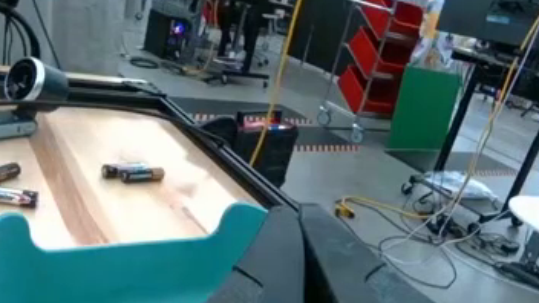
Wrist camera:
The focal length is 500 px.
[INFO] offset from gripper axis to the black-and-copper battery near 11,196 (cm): left 21.9, down 14.6
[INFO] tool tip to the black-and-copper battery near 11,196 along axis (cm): 30.7
